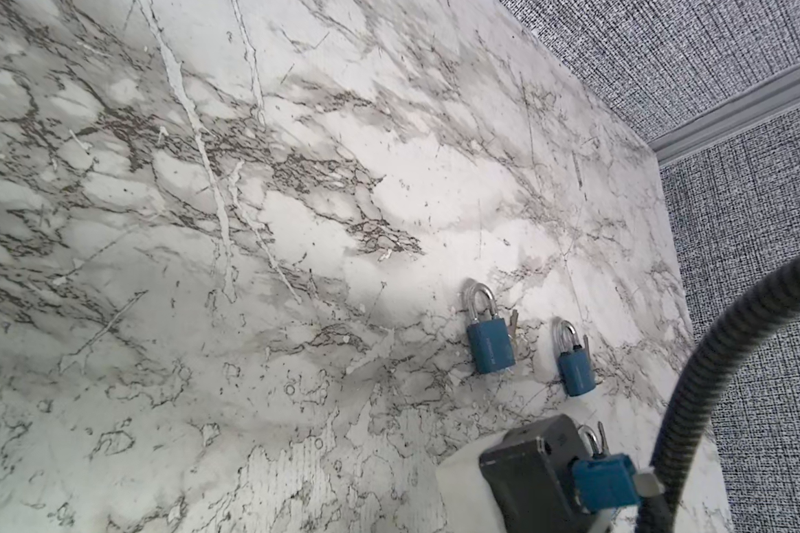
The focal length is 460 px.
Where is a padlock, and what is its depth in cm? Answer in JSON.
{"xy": [489, 332], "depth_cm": 33.3}
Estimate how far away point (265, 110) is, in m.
0.27
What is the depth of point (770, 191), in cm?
67.4
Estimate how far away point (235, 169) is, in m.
0.25
